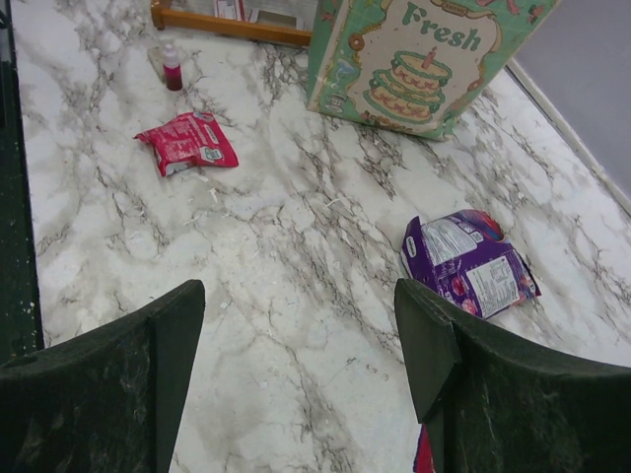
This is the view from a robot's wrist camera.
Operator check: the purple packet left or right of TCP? Right.
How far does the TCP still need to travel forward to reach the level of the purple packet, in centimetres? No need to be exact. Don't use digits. Fifteen centimetres.
